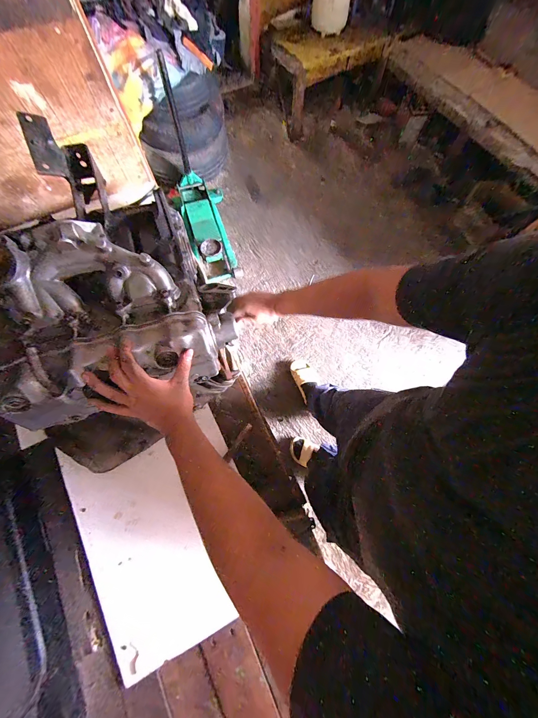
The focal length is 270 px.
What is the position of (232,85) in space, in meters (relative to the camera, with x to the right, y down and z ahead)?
(-0.228, -1.686, 1.651)

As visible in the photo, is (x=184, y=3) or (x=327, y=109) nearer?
(x=184, y=3)

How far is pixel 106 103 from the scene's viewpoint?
63.9cm

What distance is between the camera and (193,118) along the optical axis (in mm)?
1318

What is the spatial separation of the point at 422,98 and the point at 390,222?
2.540 feet

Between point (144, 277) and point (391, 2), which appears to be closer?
point (144, 277)

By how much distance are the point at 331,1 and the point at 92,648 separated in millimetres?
2765

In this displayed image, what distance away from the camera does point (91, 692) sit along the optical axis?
1.645 feet

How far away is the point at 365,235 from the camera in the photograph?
5.328 feet

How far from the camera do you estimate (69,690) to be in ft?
1.576

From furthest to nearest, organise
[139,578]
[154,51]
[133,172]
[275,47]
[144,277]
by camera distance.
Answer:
[275,47]
[154,51]
[133,172]
[139,578]
[144,277]

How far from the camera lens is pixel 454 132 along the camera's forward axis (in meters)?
1.523

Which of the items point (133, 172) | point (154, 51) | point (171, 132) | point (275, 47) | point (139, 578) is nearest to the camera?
point (139, 578)

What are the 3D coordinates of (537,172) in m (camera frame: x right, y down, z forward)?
(1.428, -0.989, 1.424)

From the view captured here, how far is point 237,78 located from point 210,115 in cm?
55.7

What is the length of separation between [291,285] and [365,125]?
1.236 meters

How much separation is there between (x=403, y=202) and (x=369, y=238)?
256mm

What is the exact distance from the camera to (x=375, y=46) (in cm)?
140.7

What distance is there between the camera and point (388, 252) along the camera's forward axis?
1.664 meters

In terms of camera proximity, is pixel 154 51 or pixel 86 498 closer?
pixel 86 498

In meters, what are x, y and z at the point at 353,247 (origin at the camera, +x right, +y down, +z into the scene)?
(0.522, -0.688, 1.658)

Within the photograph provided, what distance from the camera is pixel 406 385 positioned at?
4.584ft

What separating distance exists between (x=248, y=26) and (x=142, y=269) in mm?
2073
